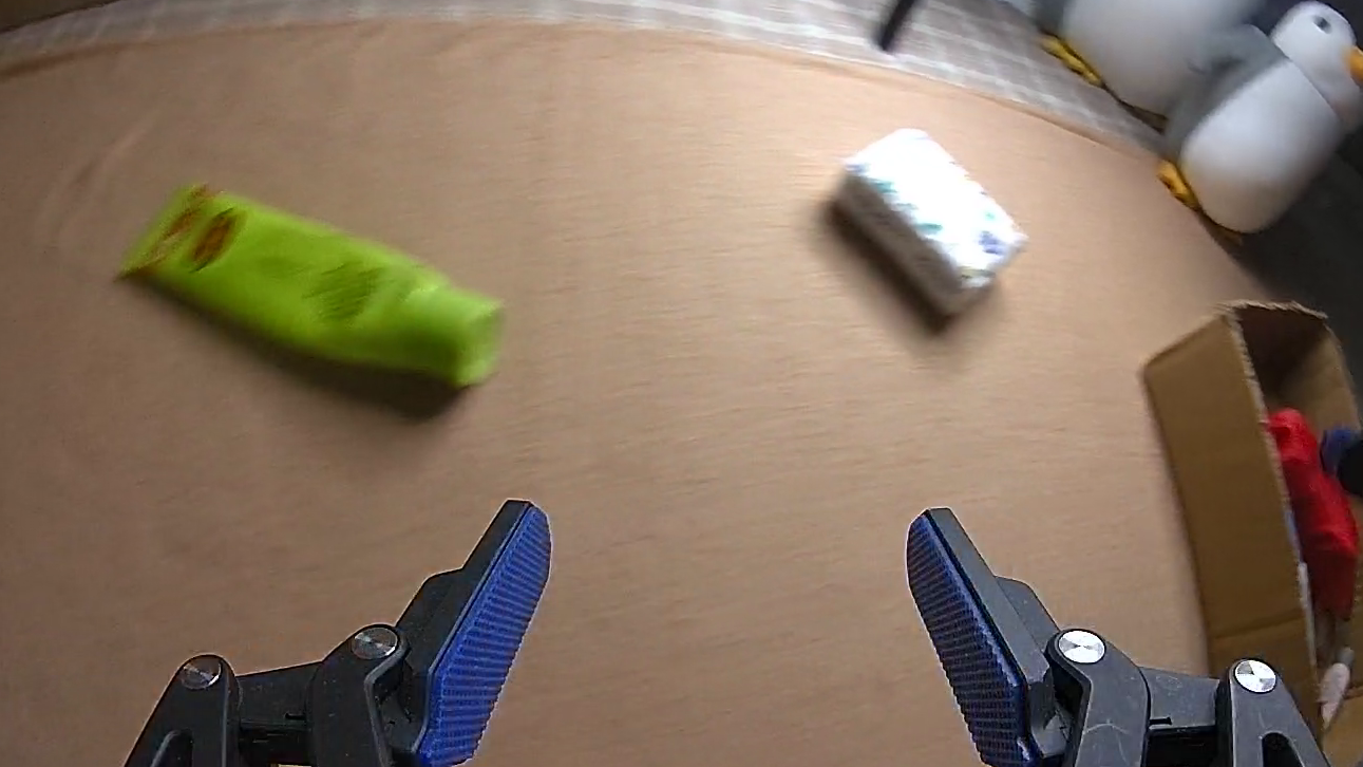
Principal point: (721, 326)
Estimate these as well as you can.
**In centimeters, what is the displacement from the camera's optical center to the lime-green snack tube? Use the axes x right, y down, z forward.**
(-13.5, -1.8, 17.7)

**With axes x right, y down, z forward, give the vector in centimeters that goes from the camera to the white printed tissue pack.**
(8.0, -4.9, 24.9)

